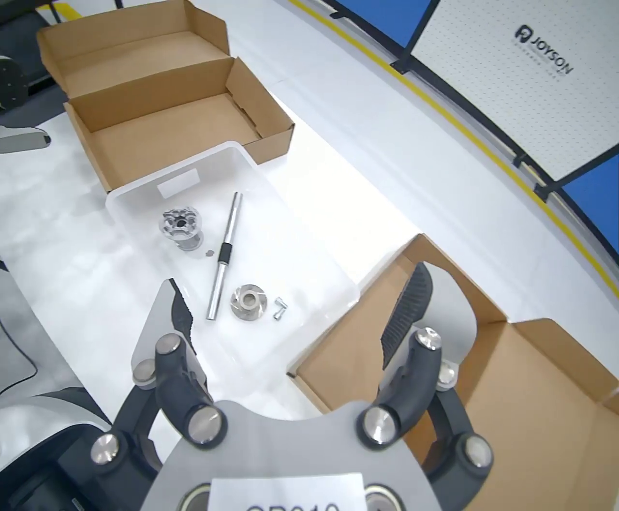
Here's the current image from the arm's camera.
### Compute the depth of the small clip at (278, 316) in camera coordinates.
35.4 centimetres

### How far back from the lens is the toothed wheel at (180, 224)?
33.1 centimetres

### Depth order question: does the point at (523, 71) come after the point at (124, 257) going away from the camera?
yep

### How far is the flanged hub at (247, 301) from me, looking through this camera?
34.9 centimetres

### Need depth of the rod at (223, 257) from the camera.
35.3 centimetres

### Is it the case that the point at (489, 176) lies farther from the camera than the point at (195, 365)?
yep

### What's the camera's distance to the point at (473, 373)?
33.9 centimetres

